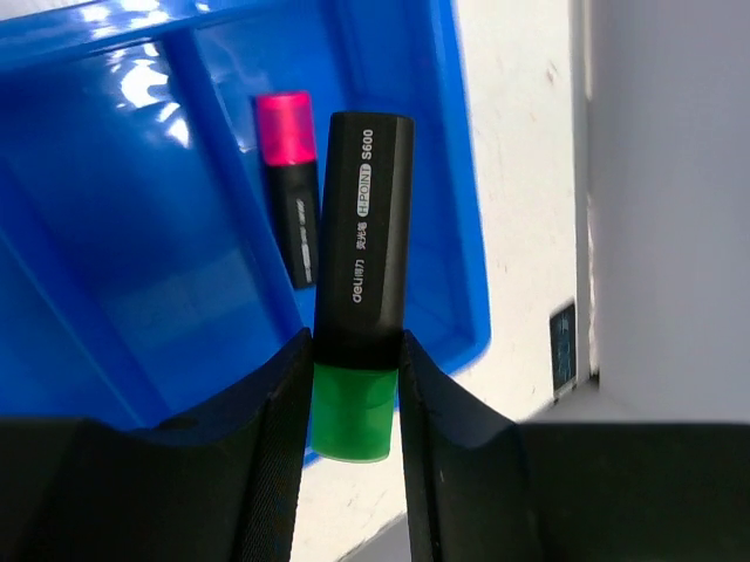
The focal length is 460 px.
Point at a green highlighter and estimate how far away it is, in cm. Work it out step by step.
Location: (363, 245)
Edges: (350, 461), (371, 113)
Size in pixels = sqrt((371 - 350)**2 + (461 - 113)**2) = 349 px
Real size ~ 10.2 cm
Distance = focal length * real size / size in pixels = 460 * 10.2 / 349 = 13.4 cm
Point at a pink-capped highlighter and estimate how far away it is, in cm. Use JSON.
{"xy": [285, 114], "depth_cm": 21.9}
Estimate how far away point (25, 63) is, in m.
0.121
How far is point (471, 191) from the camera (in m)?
0.211
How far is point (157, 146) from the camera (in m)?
0.211
